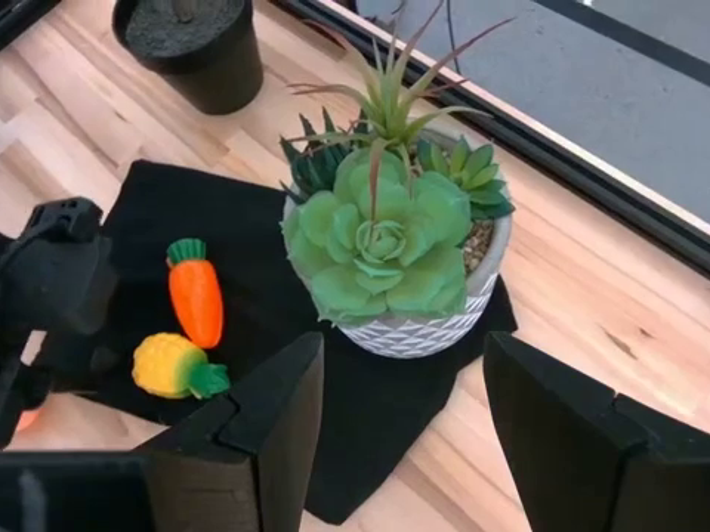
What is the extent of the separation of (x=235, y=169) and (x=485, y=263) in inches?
11.61

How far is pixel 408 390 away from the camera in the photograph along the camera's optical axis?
359mm

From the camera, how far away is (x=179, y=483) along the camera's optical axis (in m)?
0.039

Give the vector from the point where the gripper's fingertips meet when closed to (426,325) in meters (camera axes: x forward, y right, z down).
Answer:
(0.175, 0.029, 0.016)

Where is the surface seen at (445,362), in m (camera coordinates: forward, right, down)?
(0.363, 0.069, 0.074)

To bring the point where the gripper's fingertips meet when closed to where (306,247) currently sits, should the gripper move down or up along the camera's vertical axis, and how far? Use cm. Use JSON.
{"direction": "up", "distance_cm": 2.9}

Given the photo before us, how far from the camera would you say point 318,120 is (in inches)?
18.78

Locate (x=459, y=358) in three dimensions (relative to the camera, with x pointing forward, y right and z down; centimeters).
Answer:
(36.4, 8.0, 7.1)

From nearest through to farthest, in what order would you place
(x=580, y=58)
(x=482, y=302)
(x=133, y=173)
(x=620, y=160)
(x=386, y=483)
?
(x=482, y=302)
(x=386, y=483)
(x=133, y=173)
(x=620, y=160)
(x=580, y=58)

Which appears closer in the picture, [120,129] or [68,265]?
[68,265]

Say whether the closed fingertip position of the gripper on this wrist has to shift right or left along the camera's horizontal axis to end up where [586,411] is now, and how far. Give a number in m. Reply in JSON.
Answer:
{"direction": "right", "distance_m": 0.021}

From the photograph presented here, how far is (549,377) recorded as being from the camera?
8.1cm

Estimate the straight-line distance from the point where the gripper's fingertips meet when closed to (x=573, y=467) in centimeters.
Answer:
4.4

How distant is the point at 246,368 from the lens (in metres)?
0.382

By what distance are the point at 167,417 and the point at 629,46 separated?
1702 millimetres

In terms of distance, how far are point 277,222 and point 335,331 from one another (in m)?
0.114

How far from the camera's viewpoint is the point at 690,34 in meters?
1.462

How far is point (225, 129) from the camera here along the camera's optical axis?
490 mm

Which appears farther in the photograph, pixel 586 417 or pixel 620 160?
pixel 620 160

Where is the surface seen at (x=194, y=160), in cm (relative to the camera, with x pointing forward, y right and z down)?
(48.0, -15.9, -10.5)

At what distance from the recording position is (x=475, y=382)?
364 millimetres

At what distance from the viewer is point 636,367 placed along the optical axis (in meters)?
0.352

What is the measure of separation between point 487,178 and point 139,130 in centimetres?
39.4

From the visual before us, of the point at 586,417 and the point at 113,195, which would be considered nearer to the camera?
the point at 586,417

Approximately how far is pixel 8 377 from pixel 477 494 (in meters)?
0.315

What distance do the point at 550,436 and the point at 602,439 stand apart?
14 millimetres

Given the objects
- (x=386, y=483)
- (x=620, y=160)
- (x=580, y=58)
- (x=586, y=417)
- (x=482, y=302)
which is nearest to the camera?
(x=586, y=417)
